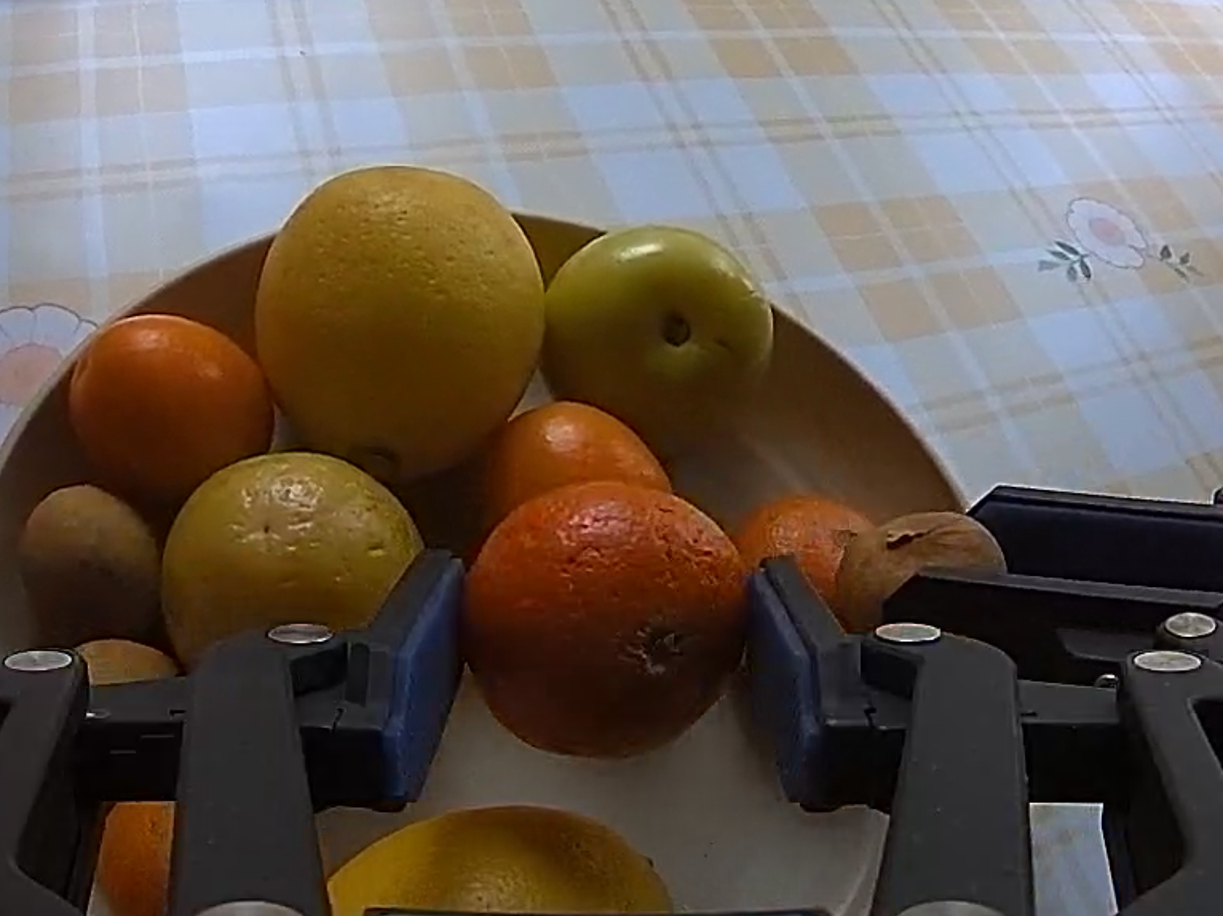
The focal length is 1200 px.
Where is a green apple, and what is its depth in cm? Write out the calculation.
Location: (652, 324)
Edges: (557, 272), (755, 385)
Apparent size = √((755 - 557)² + (385 - 272)²) = 228 px
True size ≈ 4.5 cm
Depth = focal length × true size / apparent size = 1200 × 4.5 / 228 = 23.7 cm
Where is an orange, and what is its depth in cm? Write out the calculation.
Location: (607, 599)
Edges: (604, 482), (604, 757)
Apparent size = 757 - 482 = 275 px
True size ≈ 3.5 cm
Depth = focal length × true size / apparent size = 1200 × 3.5 / 275 = 15.3 cm
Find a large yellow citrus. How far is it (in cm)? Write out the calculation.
Location: (395, 289)
Edges: (399, 168), (399, 481)
Apparent size = 481 - 168 = 313 px
True size ≈ 5.8 cm
Depth = focal length × true size / apparent size = 1200 × 5.8 / 313 = 22.2 cm
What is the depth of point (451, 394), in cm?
21.2
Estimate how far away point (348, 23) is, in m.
0.338
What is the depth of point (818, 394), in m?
0.257
